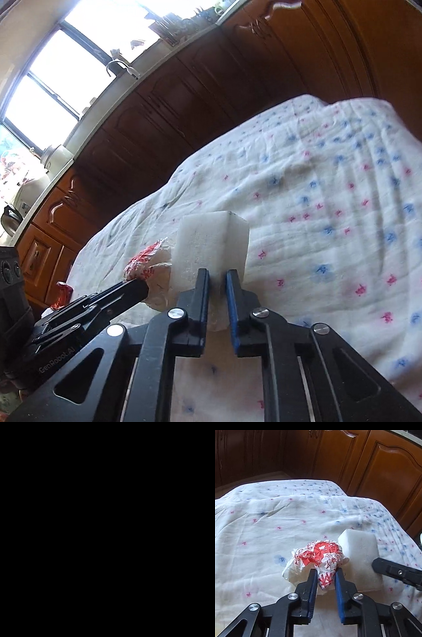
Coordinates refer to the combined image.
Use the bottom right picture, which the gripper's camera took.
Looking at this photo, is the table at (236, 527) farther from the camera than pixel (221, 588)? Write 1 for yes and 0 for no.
1
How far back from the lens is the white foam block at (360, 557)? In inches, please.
roughly 5.8 in
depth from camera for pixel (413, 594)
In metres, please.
roughly 0.161 m
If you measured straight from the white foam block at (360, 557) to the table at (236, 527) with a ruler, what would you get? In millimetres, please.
roughly 192 mm
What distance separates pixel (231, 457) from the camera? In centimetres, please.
roughly 86.1 cm
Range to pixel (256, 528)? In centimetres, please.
roughly 19.1 cm
